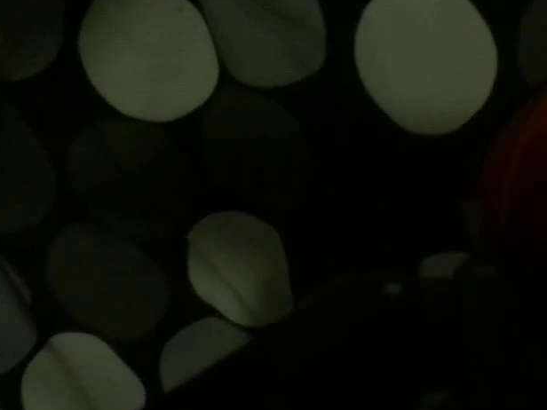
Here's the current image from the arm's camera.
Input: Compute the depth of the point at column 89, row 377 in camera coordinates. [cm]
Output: Approx. 23 centimetres.
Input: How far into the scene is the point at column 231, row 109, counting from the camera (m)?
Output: Approx. 0.20 metres.
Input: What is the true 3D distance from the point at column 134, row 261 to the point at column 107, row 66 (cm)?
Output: Approx. 6 centimetres.
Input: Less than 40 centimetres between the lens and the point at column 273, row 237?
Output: Yep.
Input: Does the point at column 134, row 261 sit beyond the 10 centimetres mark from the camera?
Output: Yep.
